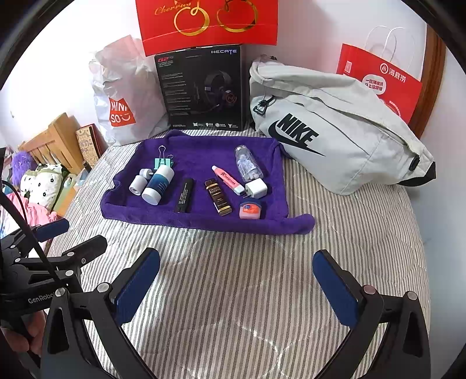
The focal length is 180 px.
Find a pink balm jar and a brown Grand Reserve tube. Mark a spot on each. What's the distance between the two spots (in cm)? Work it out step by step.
Pink balm jar: pixel (250, 209), depth ≈ 27.9 cm
Brown Grand Reserve tube: pixel (224, 208), depth ≈ 29.4 cm
Offset in the image plane ≈ 4.2 cm
Depth offset = 29.4 − 27.9 = 1.5 cm
Distance = √(offset in the image plane² + depth offset²) = √(4.2² + 1.5²) = 4.5 cm
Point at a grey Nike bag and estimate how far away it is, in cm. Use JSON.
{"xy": [332, 124], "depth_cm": 25.8}
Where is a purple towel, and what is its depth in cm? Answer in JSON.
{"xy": [196, 154], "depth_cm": 39.3}
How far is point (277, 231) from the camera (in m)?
0.252
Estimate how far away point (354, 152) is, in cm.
23.7
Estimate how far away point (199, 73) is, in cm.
33.1
